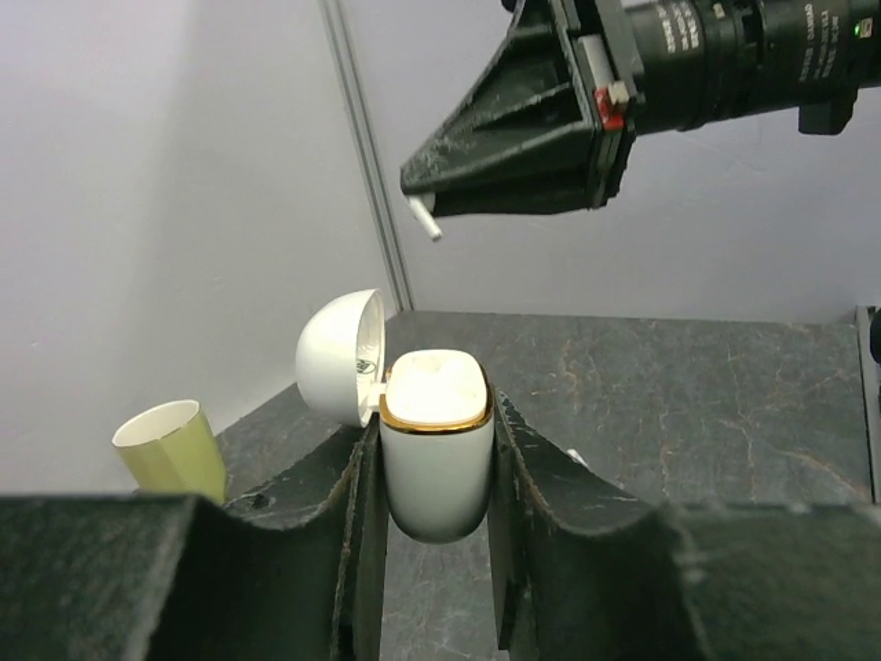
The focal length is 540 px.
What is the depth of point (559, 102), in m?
0.224
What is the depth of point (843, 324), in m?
0.689
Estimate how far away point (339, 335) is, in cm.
10.9
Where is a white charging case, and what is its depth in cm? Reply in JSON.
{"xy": [432, 402], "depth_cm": 10.9}
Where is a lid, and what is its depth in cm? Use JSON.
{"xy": [340, 347], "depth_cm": 10.7}
